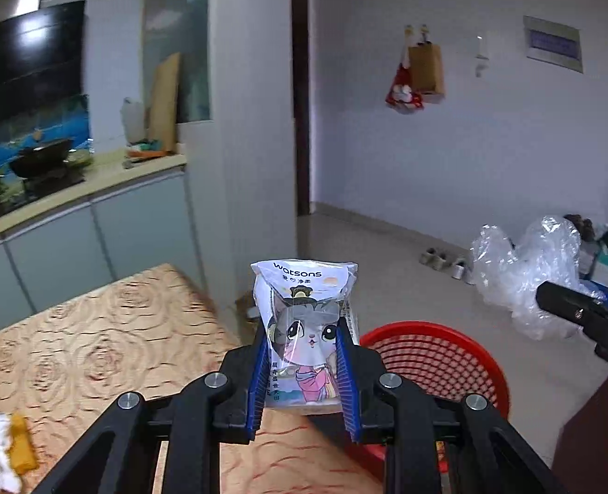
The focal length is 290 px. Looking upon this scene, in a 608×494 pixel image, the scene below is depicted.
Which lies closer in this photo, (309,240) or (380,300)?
(380,300)

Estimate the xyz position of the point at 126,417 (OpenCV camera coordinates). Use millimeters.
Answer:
(-45, 43, 53)

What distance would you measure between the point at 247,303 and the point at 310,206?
1578 millimetres

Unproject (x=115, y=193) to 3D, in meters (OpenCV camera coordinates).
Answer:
(-0.645, -0.189, 0.816)

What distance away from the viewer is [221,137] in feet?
2.578

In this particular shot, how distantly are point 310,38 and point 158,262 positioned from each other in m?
2.032

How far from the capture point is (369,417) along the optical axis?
0.063m

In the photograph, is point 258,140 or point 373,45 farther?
point 373,45

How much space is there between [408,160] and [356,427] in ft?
6.530

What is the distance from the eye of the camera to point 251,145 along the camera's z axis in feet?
2.865

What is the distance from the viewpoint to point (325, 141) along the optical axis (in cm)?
222.7

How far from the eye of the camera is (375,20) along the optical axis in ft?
4.896

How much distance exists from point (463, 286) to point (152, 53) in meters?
2.073

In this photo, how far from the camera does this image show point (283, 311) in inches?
4.41

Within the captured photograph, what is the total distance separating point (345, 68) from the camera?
1.824 m

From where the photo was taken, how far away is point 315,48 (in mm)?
1906

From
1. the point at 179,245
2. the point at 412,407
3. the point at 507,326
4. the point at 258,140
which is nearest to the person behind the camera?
the point at 412,407

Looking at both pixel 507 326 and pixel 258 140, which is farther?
pixel 507 326

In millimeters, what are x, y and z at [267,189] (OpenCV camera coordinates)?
(-127, -203, 989)

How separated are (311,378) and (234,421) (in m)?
0.043

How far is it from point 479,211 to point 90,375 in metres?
1.957

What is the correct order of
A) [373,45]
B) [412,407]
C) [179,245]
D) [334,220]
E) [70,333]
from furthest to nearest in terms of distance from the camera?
[334,220] → [373,45] → [179,245] → [70,333] → [412,407]

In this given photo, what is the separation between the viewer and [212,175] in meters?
0.880
